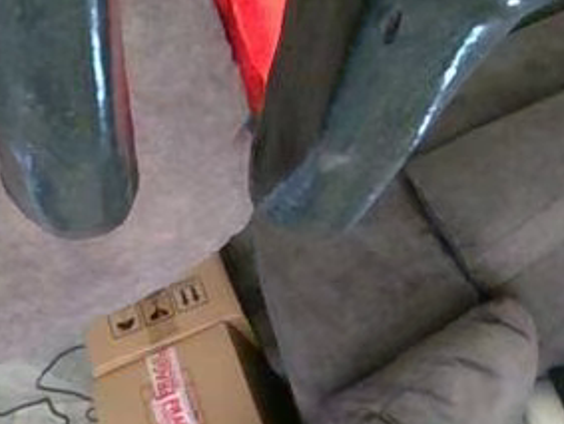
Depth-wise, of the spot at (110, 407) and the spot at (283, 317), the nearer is the spot at (283, 317).
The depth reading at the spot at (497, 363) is 869 mm.
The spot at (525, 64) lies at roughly 1081 mm from the camera.
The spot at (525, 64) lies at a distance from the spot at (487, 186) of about 212 mm.
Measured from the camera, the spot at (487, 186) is 965 mm away.
